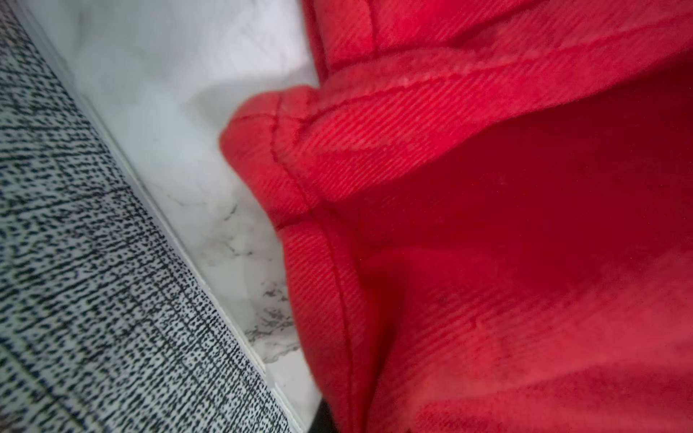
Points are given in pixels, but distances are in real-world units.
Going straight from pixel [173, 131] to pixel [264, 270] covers 55 millimetres.
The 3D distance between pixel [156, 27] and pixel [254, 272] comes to 80 millimetres.
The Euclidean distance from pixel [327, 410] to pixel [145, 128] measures 102 millimetres.
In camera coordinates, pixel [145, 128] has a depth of 83 millimetres.
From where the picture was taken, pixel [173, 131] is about 82 millimetres away.
